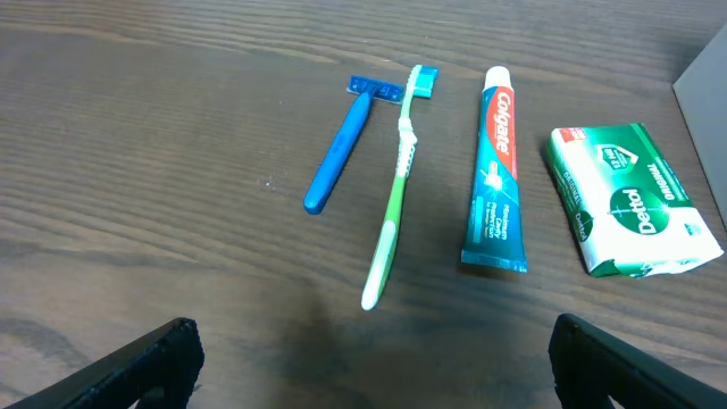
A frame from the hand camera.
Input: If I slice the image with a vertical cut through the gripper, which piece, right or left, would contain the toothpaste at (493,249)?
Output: Right
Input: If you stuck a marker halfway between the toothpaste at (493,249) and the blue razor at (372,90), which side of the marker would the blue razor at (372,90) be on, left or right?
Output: Left
